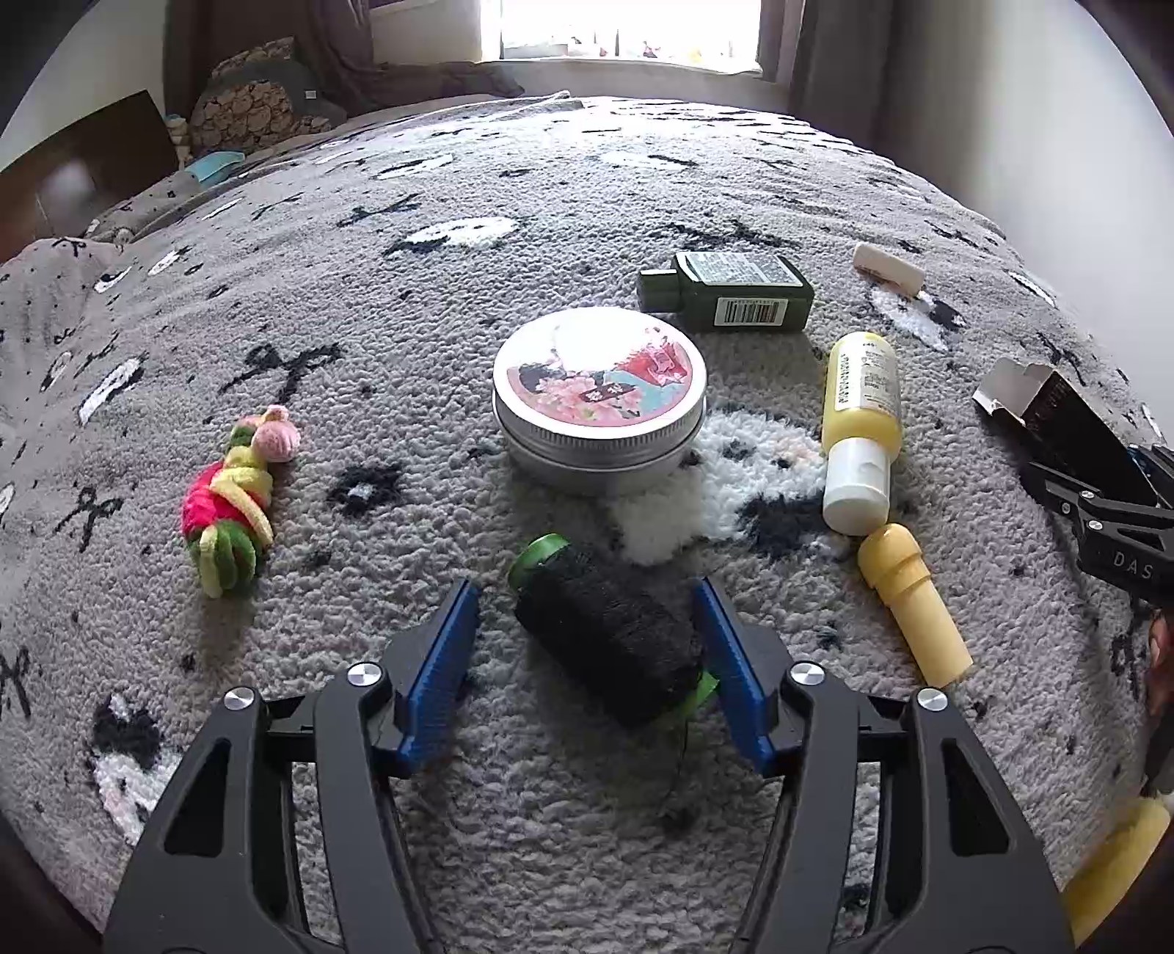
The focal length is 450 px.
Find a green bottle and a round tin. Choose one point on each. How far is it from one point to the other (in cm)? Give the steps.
Green bottle: at (711, 289), depth ≈ 18.0 cm
Round tin: at (596, 392), depth ≈ 12.9 cm
Offset in the image plane ≈ 7.5 cm
Depth offset = 18.0 - 12.9 = 5.1 cm
Total distance = √(offset in the image plane² + depth offset²) = √(7.5² + 5.1²) = 9.1 cm
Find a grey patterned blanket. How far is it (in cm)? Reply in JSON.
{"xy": [352, 282], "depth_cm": 23.7}
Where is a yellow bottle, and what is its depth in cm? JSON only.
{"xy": [862, 402], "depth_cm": 13.6}
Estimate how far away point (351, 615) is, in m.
0.11
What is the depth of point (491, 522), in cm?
13.4
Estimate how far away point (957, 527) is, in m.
0.13
